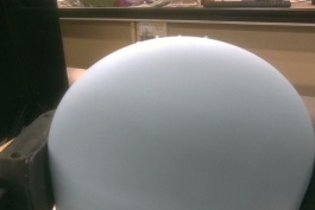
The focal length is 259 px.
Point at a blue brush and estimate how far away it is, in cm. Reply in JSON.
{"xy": [182, 140], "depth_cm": 6.4}
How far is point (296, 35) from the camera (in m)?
1.27
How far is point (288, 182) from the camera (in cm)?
6.9
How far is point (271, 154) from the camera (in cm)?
6.6
